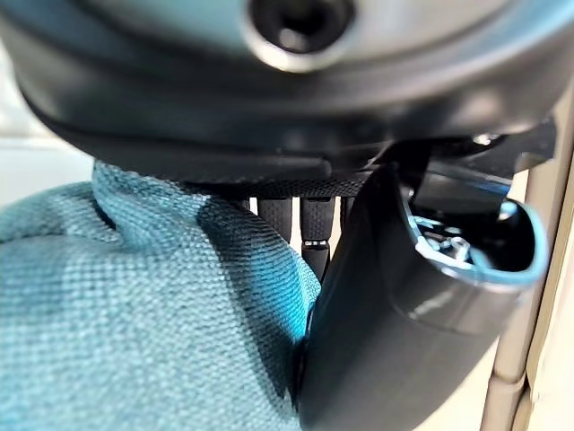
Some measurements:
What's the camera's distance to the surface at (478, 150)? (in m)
About 0.062 m
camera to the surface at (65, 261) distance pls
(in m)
About 0.061 m
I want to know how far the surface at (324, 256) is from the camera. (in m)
About 0.140 m
